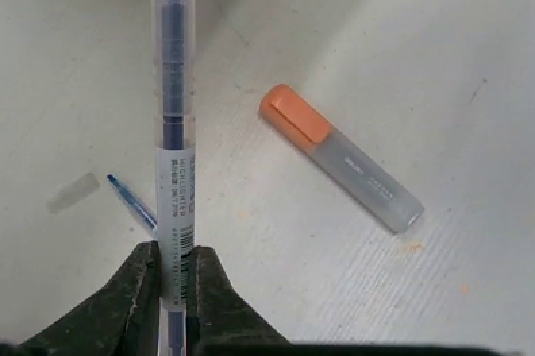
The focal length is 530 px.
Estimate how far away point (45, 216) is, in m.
0.329
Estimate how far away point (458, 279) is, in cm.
31.7
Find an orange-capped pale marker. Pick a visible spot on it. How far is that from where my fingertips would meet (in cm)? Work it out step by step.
Where the fingertips would meet: at (177, 258), depth: about 14.9 cm
Orange-capped pale marker: at (285, 109), depth: about 32.3 cm
Ahead = object depth - fingertip depth = 32.3 - 14.9 = 17.4 cm
Right of the fingertips: about 6.0 cm
Down from the fingertips: about -7.1 cm
Total distance = sqrt(ahead^2 + right^2 + down^2) = sqrt(17.4^2 + 6.0^2 + (-7.1)^2) = 19.7 cm
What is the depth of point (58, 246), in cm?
32.5
